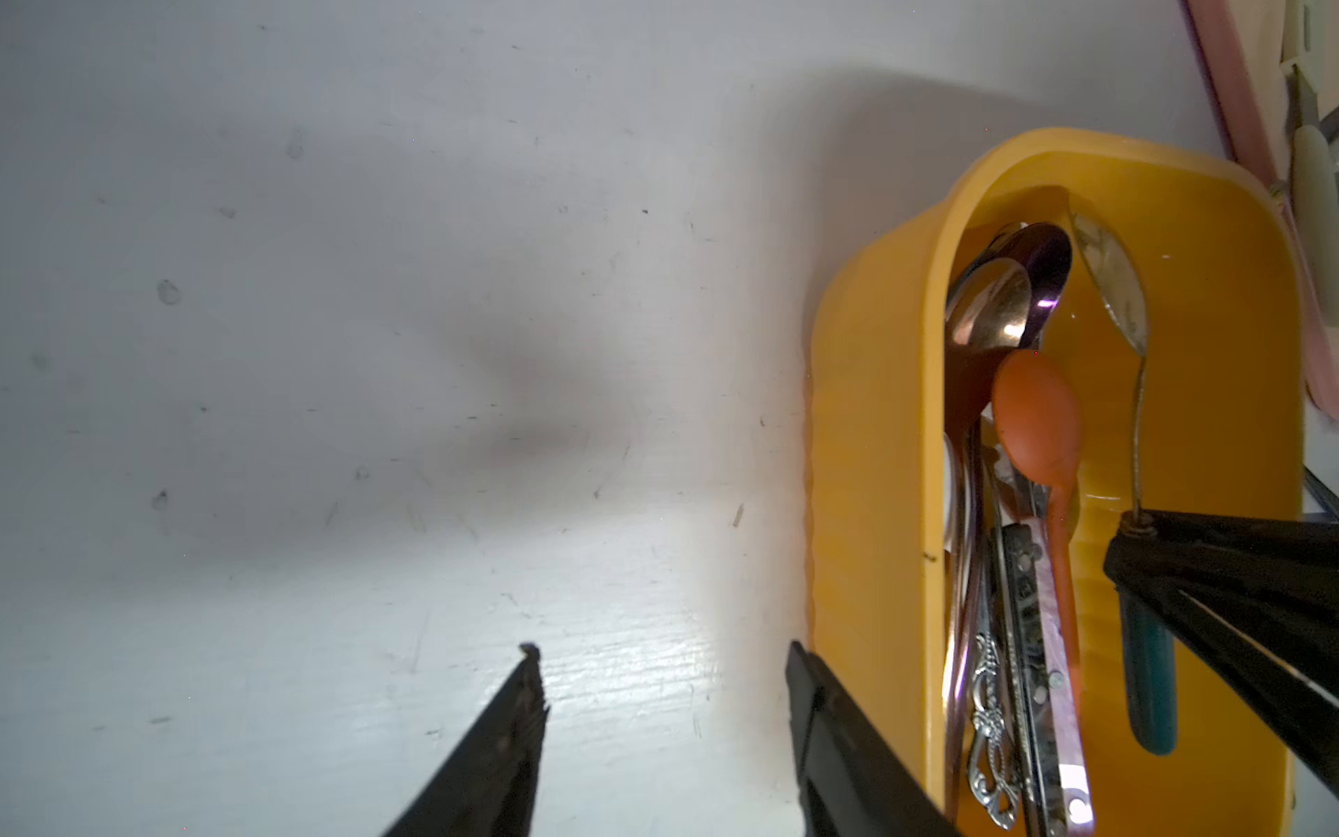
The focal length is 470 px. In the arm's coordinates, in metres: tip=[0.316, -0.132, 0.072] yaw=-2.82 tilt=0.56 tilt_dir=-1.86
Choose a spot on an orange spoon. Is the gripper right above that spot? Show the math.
Orange spoon: pixel (1039, 425)
Going straight down, the gripper lands at: (603, 575)
Gap right in the image ≈ 0.141 m
Gap up in the image ≈ 0.044 m
Image right, in the arm's axes = (cos(yaw), sin(yaw)) = (cos(-2.82), sin(-2.82)) = (-0.949, -0.316)
Image up, in the arm's axes = (-sin(yaw), cos(yaw)) = (0.316, -0.949)
Move = gap right * image right + gap up * image up = 0.141 * (-0.949, -0.316) + 0.044 * (0.316, -0.949) = (-0.120, -0.086) m
Goal = tip + move = (0.316, -0.132) + (-0.120, -0.086) = (0.196, -0.218) m
Distance to move = sqrt((-0.120)^2 + (-0.086)^2) = 0.148 m
Lined up (within 0.02 m)? 0.148 >= 0.02, so no
